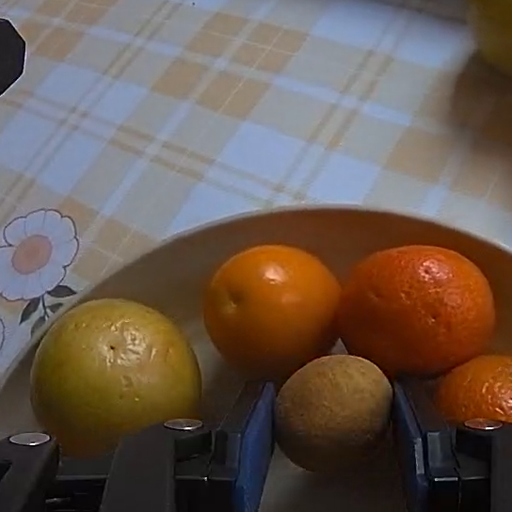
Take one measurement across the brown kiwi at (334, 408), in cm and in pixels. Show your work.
Real span ≈ 2.3 cm
Opposite edges: (334, 354), (334, 473)
Span in pixels = 473 − 354 = 119 px
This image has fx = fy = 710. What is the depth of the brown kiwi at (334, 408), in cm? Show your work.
Depth = focal length × real span ÷ span in pixels = 710 × 2.3 ÷ 119 = 13.7 cm
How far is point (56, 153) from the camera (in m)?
0.262
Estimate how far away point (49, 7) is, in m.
0.318
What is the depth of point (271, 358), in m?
0.172
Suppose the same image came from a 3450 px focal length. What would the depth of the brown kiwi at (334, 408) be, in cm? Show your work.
Depth = focal length × real span ÷ span in pixels = 3450 × 2.3 ÷ 119 = 66.7 cm
